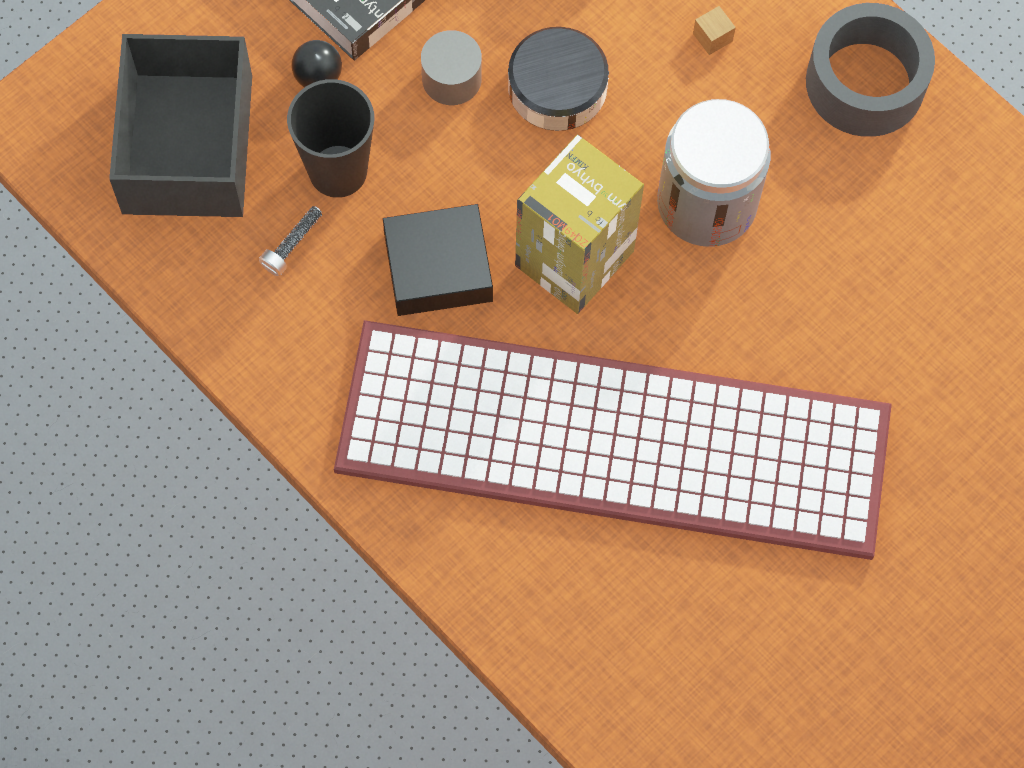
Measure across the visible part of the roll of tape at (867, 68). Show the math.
Physical size ≈ 10.0 cm
Edges: (812, 50), (926, 88)
Size in the image = √((926 - 812)² + (88 - 50)²) = 120 px
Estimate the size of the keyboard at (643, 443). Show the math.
Physical size ≈ 43.3 cm
Edges: (348, 397), (882, 481)
Size in the image = √((882 - 348)² + (481 - 397)²) = 541 px
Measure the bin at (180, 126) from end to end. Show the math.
Physical size ≈ 15.0 cm
Edges: (175, 215), (186, 35)
Size in the image = √((186 - 175)² + (215 - 35)²) = 180 px
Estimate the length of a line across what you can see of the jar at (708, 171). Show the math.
Physical size ≈ 8.2 cm
Edges: (662, 164), (764, 181)
Size in the image = √((764 - 662)² + (181 - 164)²) = 103 px
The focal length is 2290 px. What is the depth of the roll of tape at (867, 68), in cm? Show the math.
Depth = focal length · physical size / size in the image = 2290 · 10.0 / 120 = 190.8 cm
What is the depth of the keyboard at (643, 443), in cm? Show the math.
Depth = focal length · physical size / size in the image = 2290 · 43.3 / 541 = 183.3 cm
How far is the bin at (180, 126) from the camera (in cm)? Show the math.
Depth = focal length · physical size / size in the image = 2290 · 15.0 / 180 = 190.8 cm
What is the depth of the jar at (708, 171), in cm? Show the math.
Depth = focal length · physical size / size in the image = 2290 · 8.2 / 103 = 182.3 cm
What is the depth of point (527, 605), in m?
1.802
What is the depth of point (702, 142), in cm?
181.4
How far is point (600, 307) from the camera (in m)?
1.890
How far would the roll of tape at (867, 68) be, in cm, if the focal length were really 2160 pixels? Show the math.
Depth = focal length · physical size / size in the image = 2160 · 10.0 / 120 = 180.0 cm
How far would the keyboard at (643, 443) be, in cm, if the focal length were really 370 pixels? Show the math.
Depth = focal length · physical size / size in the image = 370 · 43.3 / 541 = 29.6 cm
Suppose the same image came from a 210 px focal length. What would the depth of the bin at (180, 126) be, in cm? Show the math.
Depth = focal length · physical size / size in the image = 210 · 15.0 / 180 = 17.5 cm
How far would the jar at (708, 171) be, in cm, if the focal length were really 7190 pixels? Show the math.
Depth = focal length · physical size / size in the image = 7190 · 8.2 / 103 = 572.4 cm
